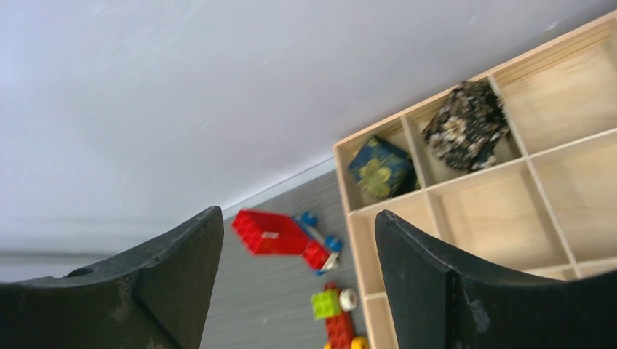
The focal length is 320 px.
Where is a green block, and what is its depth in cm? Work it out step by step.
Location: (327, 307)
Edges: (313, 307), (338, 301)
Span in the image = √((338 - 313)² + (307 - 301)²) = 26 px
Real span ≈ 3.7 cm
Distance from the camera = focal length · real span / span in the image = 320 · 3.7 / 26 = 45.5 cm
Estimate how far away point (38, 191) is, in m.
0.490
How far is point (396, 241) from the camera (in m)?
0.116
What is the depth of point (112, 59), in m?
0.293
